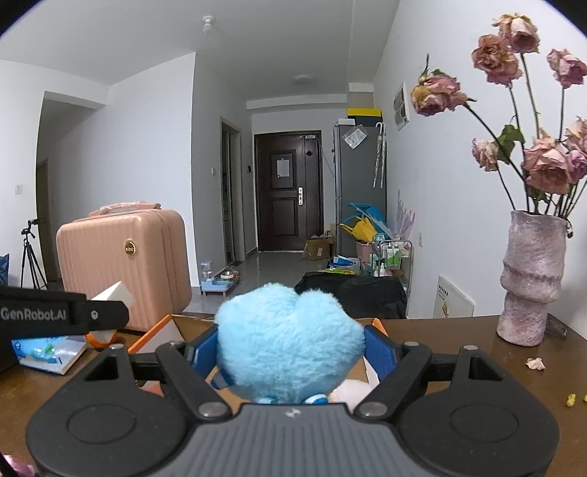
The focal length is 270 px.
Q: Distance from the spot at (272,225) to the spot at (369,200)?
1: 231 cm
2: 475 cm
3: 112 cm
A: 1: 231 cm
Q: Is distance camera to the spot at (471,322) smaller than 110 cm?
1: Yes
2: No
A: 1: Yes
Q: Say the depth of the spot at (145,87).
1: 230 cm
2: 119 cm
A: 1: 230 cm
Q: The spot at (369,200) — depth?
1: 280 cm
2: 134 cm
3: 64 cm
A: 1: 280 cm
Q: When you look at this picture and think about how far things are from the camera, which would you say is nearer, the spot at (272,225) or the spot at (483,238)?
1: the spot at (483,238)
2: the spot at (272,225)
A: 1: the spot at (483,238)
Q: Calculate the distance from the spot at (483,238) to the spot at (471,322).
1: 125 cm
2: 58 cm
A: 2: 58 cm
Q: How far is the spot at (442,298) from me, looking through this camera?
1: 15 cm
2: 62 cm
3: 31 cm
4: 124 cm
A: 4: 124 cm
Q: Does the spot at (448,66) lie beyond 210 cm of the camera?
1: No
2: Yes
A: 1: No
